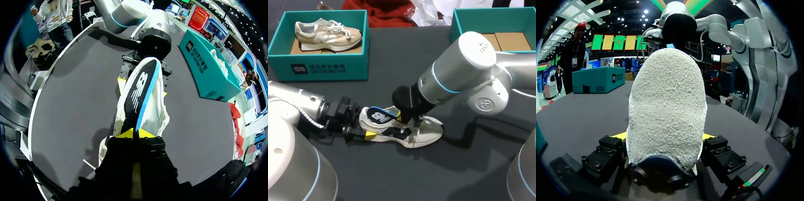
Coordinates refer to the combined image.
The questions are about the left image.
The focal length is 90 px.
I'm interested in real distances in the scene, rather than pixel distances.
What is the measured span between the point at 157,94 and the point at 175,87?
0.557ft

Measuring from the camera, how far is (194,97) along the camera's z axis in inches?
11.02

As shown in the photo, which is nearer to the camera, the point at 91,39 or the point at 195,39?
the point at 195,39

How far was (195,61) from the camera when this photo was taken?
0.311 m

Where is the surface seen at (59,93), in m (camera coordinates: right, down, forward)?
(-0.242, -0.009, 0.204)

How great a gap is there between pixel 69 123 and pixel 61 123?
0.029 meters

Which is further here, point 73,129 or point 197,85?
point 197,85

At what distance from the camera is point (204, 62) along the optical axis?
0.260 m

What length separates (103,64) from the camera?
279mm

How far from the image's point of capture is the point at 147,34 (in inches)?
5.79

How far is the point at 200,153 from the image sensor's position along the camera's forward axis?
0.186 metres

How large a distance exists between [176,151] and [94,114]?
23.6 centimetres

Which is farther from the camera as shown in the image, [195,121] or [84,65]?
[84,65]

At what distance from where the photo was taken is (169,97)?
10.20 inches

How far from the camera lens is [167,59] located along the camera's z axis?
350 mm

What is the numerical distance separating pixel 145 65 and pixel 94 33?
1.610 ft

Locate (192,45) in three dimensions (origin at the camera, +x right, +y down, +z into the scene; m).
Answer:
(0.280, -0.251, 0.317)
